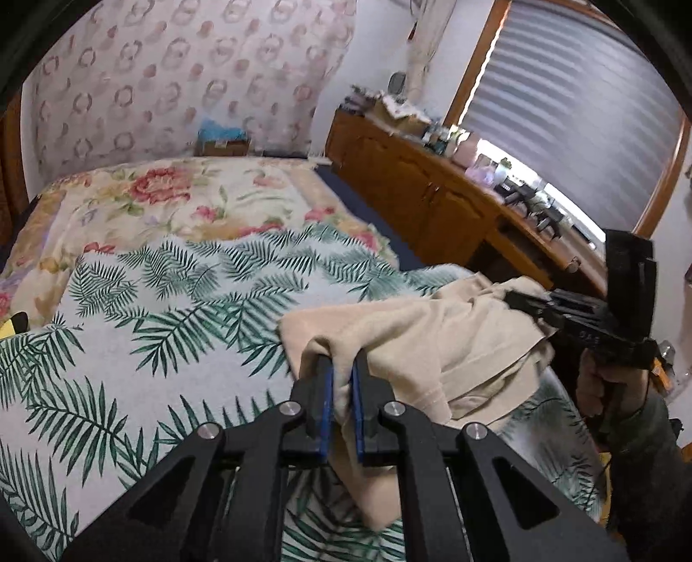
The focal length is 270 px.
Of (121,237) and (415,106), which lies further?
(415,106)

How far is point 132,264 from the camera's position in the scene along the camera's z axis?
18.78 inches

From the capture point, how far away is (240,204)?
81.8 centimetres

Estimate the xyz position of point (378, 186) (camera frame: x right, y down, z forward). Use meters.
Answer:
(0.224, -0.652, 1.618)

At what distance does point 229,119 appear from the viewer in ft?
4.603

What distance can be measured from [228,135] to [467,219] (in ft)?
4.927

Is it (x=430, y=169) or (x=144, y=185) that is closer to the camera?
(x=144, y=185)

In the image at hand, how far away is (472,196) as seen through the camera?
3.668 ft

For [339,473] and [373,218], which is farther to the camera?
[373,218]

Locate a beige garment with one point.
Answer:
(433, 337)

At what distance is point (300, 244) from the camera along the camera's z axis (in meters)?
0.629

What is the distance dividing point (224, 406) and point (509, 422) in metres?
0.259

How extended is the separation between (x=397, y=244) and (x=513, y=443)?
784 mm

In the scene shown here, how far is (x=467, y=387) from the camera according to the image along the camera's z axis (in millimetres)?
156

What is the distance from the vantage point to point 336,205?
0.993 meters

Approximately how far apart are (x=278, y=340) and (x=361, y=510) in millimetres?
142

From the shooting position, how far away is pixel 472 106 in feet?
4.452

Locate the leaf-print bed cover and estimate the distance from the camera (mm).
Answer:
(152, 346), 161 mm

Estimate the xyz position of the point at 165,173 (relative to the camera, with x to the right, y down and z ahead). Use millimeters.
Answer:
(-711, -457, 821)
